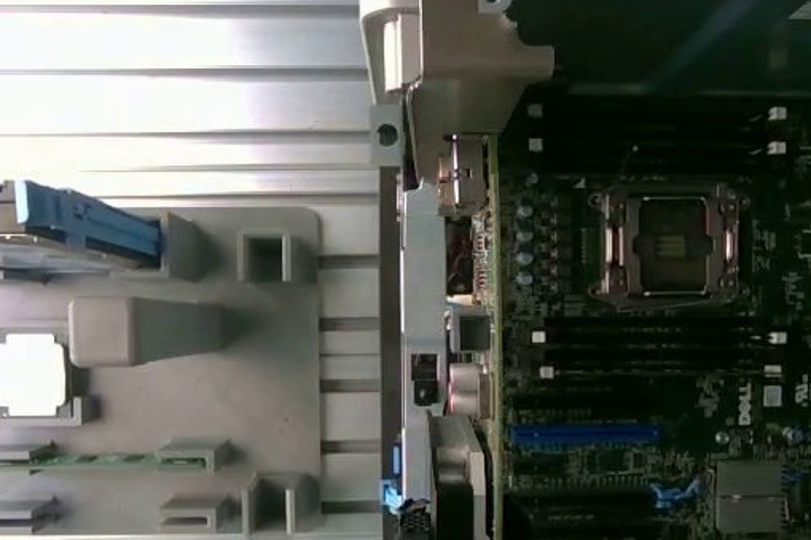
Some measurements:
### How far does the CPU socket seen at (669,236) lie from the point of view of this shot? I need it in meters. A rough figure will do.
The CPU socket seen at (669,236) appears at a camera distance of 0.39 m.

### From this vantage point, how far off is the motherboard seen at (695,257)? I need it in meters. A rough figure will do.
The motherboard seen at (695,257) appears at a camera distance of 0.39 m.

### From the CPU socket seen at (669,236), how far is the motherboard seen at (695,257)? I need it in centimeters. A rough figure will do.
A straight line from the CPU socket seen at (669,236) to the motherboard seen at (695,257) would be 2 cm long.

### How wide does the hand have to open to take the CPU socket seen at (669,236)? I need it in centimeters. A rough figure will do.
From the image, the width of the CPU socket seen at (669,236) is estimated at 9 cm.

